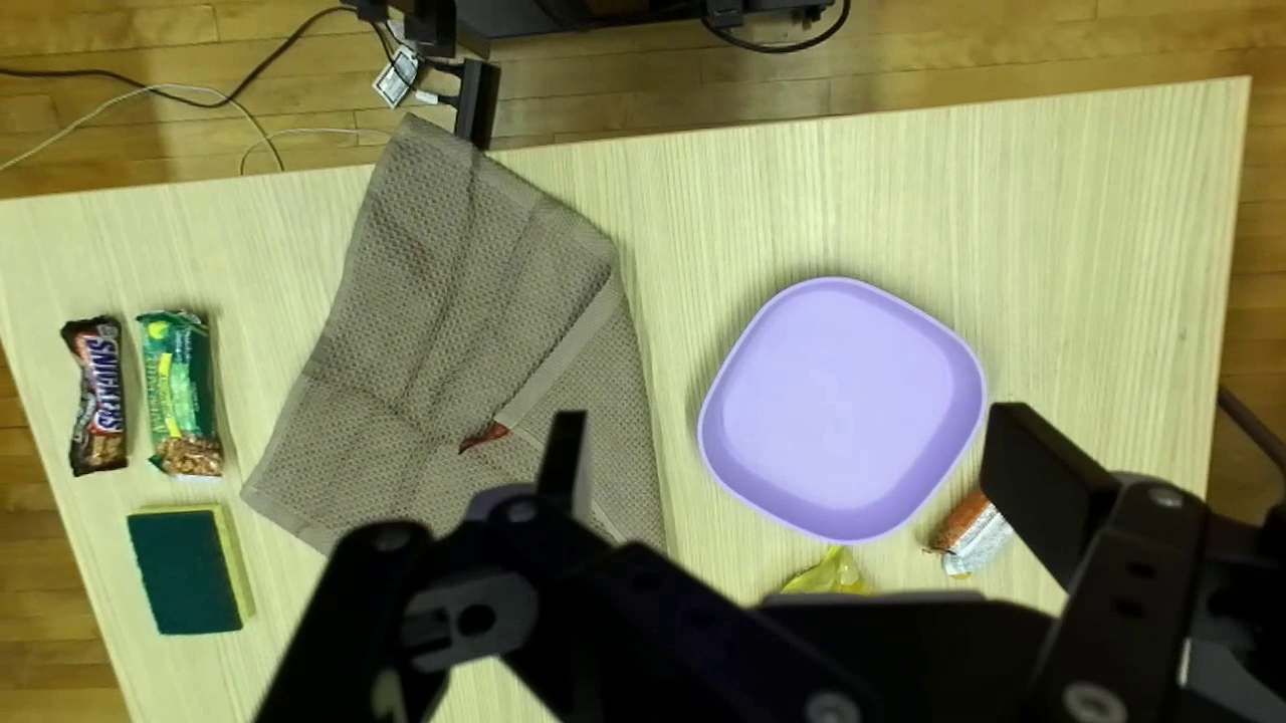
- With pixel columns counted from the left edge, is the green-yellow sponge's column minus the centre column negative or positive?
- Negative
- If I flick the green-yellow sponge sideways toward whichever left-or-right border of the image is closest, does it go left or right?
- Left
